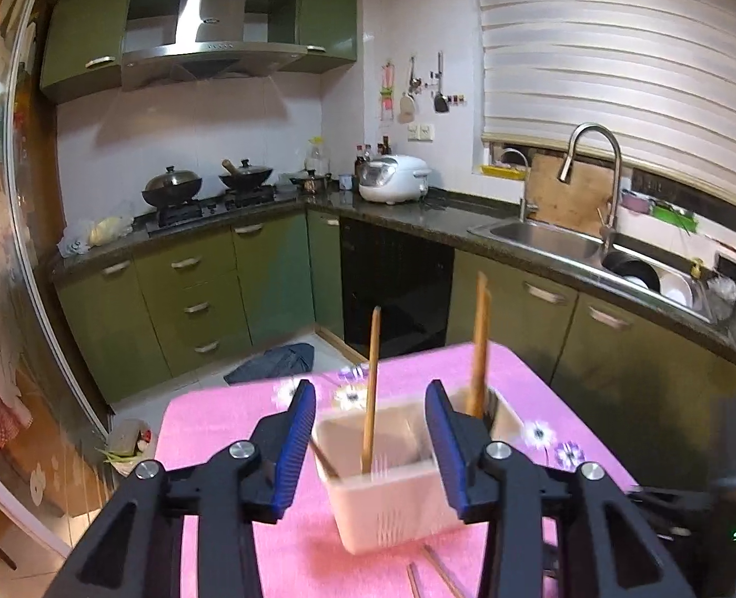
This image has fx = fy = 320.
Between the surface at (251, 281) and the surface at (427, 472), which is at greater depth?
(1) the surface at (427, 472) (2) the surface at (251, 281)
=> (2) the surface at (251, 281)
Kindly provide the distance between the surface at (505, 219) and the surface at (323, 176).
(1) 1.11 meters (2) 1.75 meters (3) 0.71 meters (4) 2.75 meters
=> (1) 1.11 meters
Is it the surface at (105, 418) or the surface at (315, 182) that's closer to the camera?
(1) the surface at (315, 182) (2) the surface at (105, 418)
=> (2) the surface at (105, 418)
